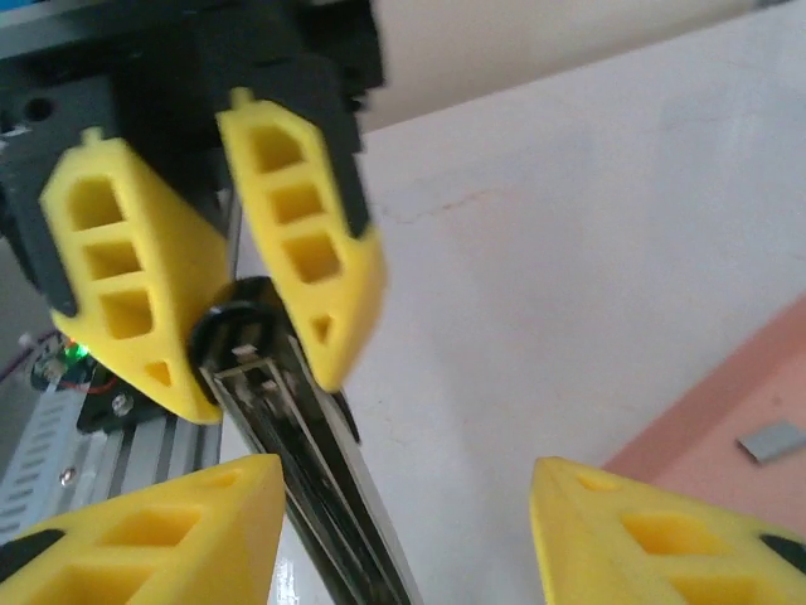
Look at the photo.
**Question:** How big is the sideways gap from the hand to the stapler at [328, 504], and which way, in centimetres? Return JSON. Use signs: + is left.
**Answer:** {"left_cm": 2.0}

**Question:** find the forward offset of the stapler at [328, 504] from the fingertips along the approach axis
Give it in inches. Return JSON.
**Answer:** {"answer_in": 0.8}

